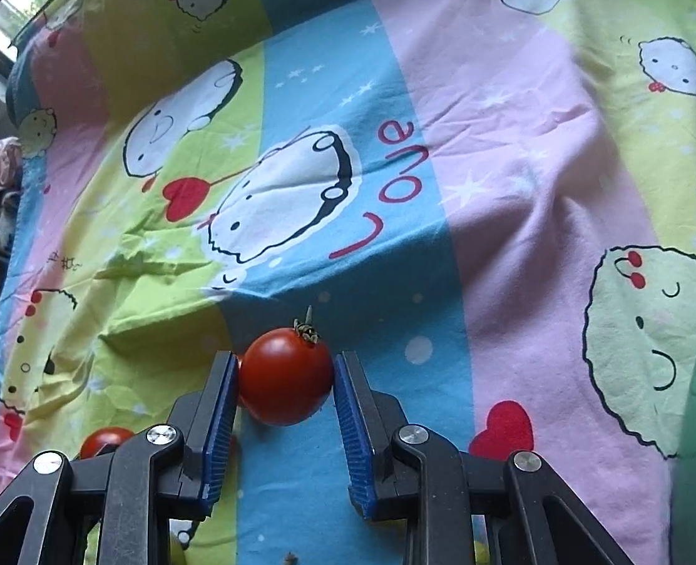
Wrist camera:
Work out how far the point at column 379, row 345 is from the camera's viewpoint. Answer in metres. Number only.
0.177
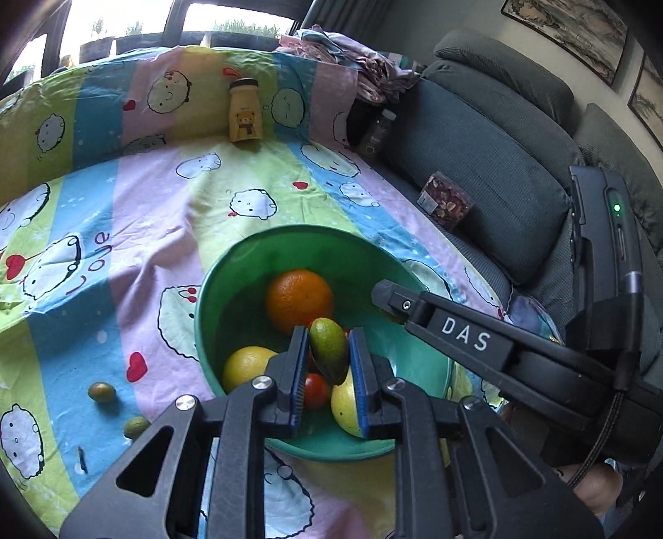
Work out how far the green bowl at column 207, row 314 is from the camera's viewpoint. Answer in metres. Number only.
0.162
